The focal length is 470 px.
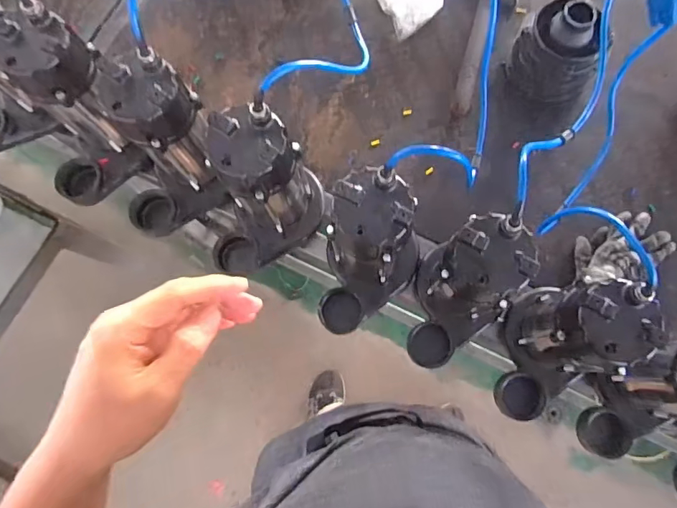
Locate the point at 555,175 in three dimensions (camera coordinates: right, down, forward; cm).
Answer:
(35.9, -13.0, 75.3)

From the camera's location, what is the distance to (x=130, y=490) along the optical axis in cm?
122.0

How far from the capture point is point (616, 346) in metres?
0.468

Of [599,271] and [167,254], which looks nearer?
[599,271]

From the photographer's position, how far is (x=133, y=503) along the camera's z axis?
1.216m

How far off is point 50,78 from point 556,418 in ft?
4.775

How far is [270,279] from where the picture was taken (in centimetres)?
154.0

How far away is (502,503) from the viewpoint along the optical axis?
0.359 m

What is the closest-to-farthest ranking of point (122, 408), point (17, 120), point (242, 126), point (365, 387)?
point (122, 408)
point (242, 126)
point (17, 120)
point (365, 387)

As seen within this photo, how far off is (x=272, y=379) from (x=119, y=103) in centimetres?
100.4

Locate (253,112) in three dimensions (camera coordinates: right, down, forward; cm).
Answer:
(-9.2, -15.6, 53.0)

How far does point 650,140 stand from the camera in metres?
0.744

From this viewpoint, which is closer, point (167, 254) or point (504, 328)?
point (504, 328)

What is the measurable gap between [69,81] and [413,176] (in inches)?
19.30

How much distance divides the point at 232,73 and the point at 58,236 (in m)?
0.475

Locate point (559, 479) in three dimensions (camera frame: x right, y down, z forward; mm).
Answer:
(677, 689, 1389)

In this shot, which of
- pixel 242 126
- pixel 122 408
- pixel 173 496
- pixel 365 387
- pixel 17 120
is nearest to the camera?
pixel 122 408

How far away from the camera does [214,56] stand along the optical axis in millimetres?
836

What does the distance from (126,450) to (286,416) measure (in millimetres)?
1136

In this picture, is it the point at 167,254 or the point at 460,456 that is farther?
the point at 167,254

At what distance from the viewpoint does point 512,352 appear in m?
0.675

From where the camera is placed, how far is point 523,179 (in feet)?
1.514

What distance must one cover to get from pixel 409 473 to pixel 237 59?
0.723 metres
